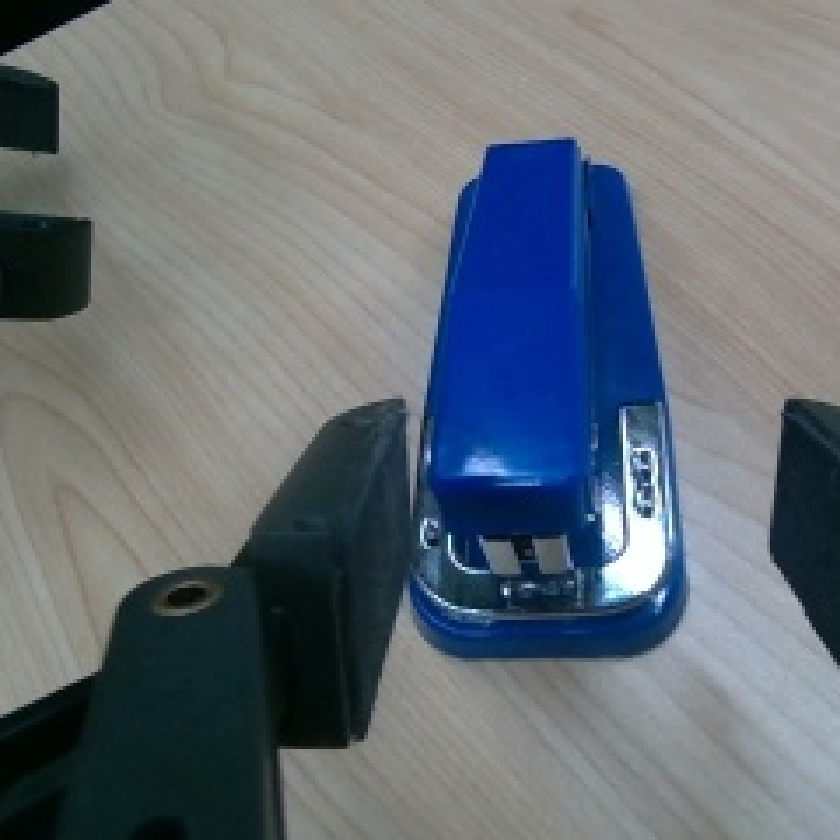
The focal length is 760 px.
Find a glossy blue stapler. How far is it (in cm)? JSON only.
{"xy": [547, 568], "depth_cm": 14.4}
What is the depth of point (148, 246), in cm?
23.4
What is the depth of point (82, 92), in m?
0.283
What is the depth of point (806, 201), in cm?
21.2
